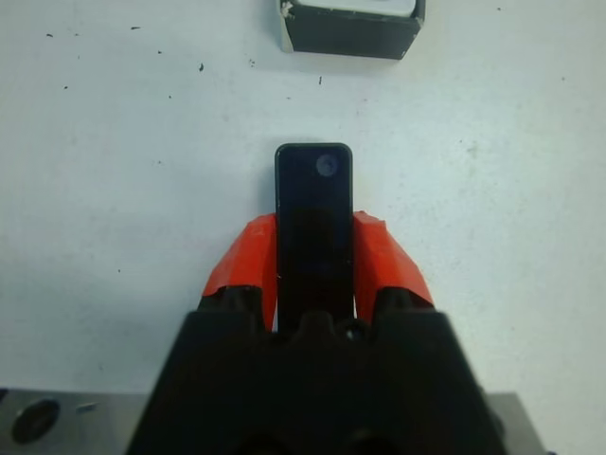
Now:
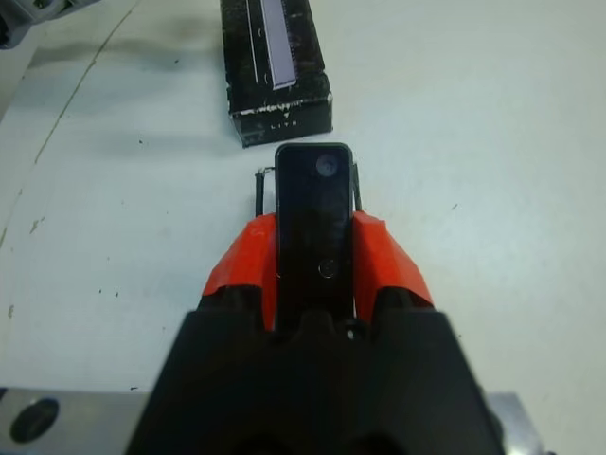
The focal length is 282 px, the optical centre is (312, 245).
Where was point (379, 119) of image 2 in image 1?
out of view
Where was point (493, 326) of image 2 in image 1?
[546, 13]
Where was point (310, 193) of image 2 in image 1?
moved
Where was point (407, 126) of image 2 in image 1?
out of view
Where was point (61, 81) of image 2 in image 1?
out of view
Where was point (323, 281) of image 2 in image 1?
moved
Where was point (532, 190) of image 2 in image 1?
out of view
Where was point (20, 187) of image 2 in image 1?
out of view
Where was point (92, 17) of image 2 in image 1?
out of view
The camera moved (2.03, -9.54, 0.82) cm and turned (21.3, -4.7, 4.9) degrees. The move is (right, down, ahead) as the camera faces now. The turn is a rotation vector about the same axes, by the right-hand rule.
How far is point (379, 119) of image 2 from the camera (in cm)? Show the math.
Match in image 1: out of view, so can't triangulate
Estimated depth: about 17.0 cm
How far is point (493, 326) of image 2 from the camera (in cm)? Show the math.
Match in image 1: (546, 13)
Lens distortion: too large to triangulate
Estimated depth: about 12.6 cm
